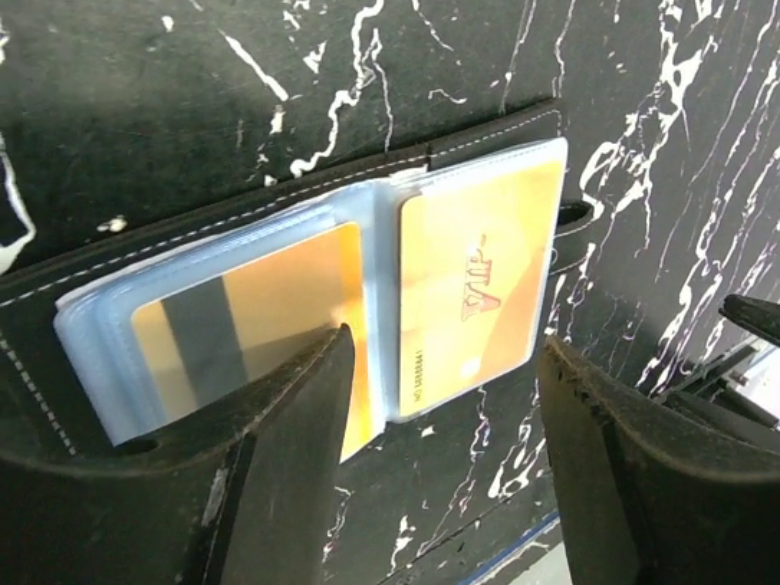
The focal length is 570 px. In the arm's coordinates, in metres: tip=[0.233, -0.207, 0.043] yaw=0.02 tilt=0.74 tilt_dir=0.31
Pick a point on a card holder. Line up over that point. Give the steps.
Card holder: pixel (39, 378)
Where the gripper would land: (403, 306)
Gap right in the image ≈ -0.082 m
Gap up in the image ≈ 0.020 m, after correcting for the viewing angle (in raw pixels, the point is below the landing spot)
Image right, in the arm's axes = (cos(yaw), sin(yaw)) = (cos(0.02), sin(0.02)) = (1.000, 0.020)
Image up, in the arm's axes = (-sin(yaw), cos(yaw)) = (-0.020, 1.000)
Move = gap right × image right + gap up × image up = -0.082 × (1.000, 0.020) + 0.020 × (-0.020, 1.000) = (-0.082, 0.018) m
New position = tip + move = (0.233, -0.207) + (-0.082, 0.018) = (0.151, -0.189) m
Distance to move = √((-0.082)² + 0.018²) = 0.084 m
Already lined up (within 0.02 m)? 0.084 ≥ 0.02, so no
